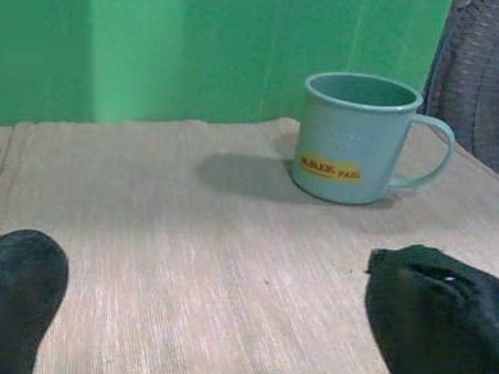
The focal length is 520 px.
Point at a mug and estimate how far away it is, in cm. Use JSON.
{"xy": [360, 115], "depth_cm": 35.6}
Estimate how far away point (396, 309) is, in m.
0.090
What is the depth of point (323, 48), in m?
0.497
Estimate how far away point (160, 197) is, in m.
0.395
